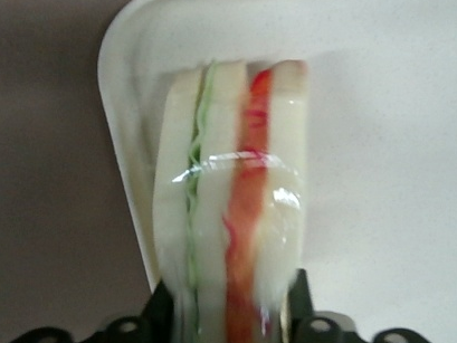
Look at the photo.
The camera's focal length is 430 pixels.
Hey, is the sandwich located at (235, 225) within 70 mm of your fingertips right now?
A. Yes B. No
A
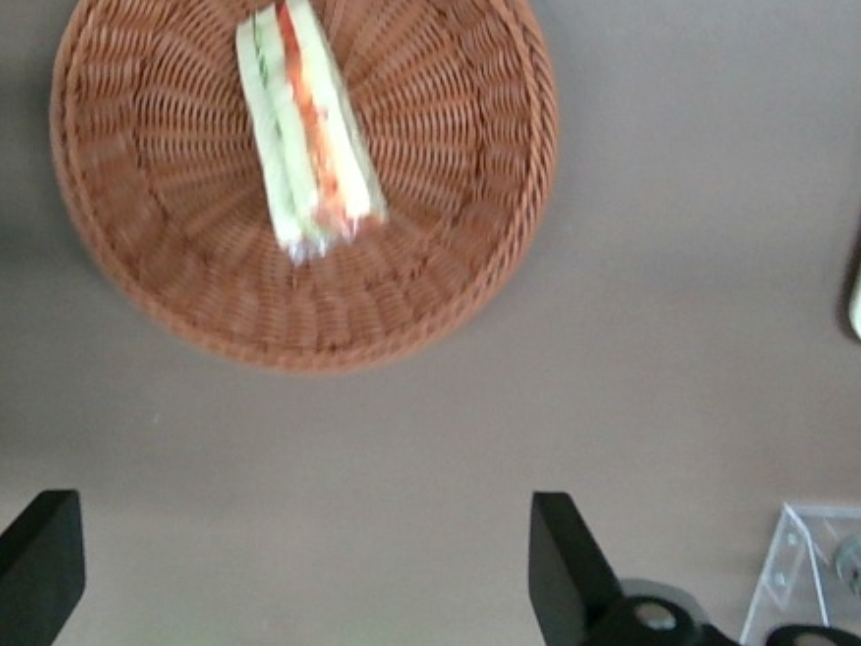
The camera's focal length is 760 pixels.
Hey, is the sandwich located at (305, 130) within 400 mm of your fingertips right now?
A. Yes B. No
A
